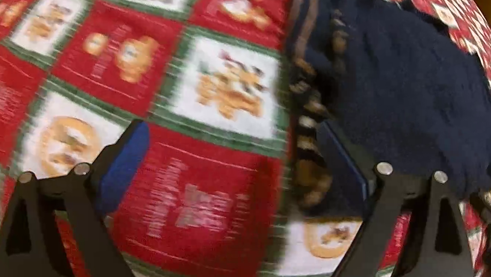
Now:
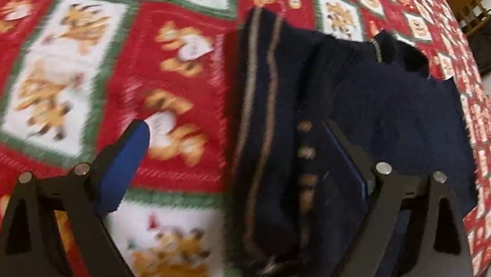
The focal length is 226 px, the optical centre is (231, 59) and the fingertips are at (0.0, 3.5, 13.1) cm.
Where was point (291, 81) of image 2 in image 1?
out of view
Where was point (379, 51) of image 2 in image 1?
[400, 6]
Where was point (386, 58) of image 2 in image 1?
[405, 9]
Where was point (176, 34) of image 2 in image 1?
out of view
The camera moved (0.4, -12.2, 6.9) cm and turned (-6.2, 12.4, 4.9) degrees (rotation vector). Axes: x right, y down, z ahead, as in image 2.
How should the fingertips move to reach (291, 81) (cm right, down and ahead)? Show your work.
Same point in image 1: out of view, so can't triangulate
Estimated depth ≈ 17.1 cm
Right of the camera ≈ 4.7 cm
Down from the camera ≈ 1.7 cm
Offset = (right, down, depth) - fingertips = (4.7, 1.7, 17.1) - (0.0, 3.5, 13.1) = (4.7, -1.8, 4.0) cm
If I closed now, would that point be between the fingertips? no
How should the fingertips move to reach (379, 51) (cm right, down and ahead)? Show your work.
Same point in image 1: (400, 6)
Lens distortion: too large to triangulate
Estimated depth ≈ 24.6 cm
Right of the camera ≈ 19.0 cm
Down from the camera ≈ -1.1 cm
Offset = (right, down, depth) - fingertips = (19.0, -1.1, 24.6) - (0.0, 3.5, 13.1) = (19.0, -4.6, 11.5) cm
If I closed now, would that point be between the fingertips? no
